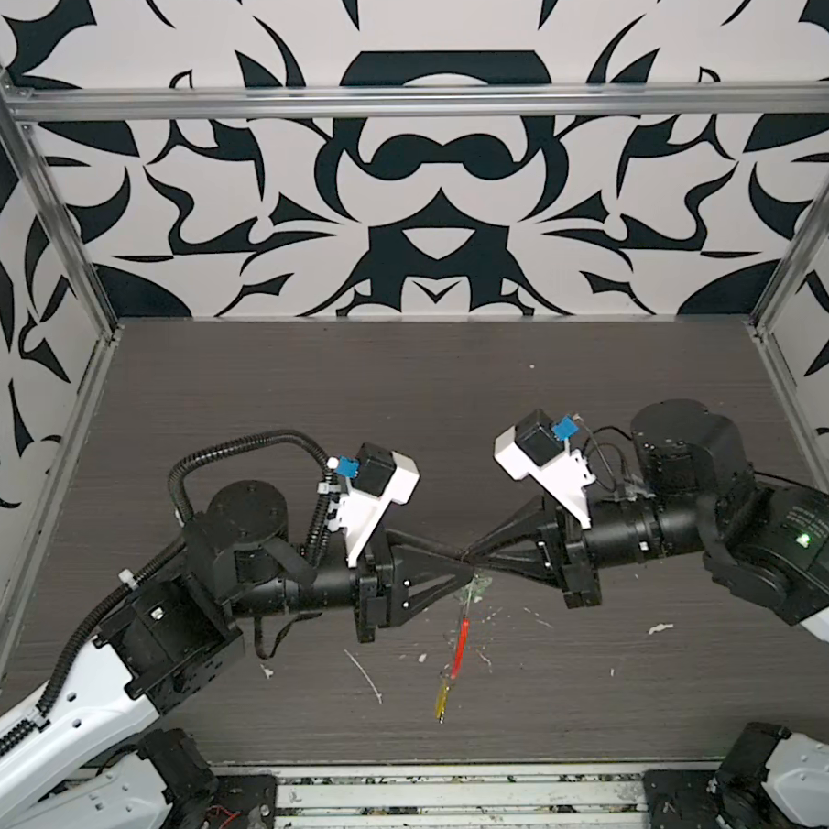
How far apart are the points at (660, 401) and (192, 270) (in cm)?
90.3
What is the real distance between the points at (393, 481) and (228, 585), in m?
0.143
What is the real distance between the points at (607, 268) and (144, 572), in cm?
92.9
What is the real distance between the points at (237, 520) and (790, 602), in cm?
38.2
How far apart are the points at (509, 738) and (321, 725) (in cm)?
22.0
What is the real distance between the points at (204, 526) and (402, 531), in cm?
17.4
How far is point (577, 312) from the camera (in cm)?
126.6
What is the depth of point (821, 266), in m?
1.128
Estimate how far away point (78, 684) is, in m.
0.472
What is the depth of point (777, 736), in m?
0.665
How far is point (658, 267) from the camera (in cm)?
119.4
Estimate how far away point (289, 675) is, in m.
0.848
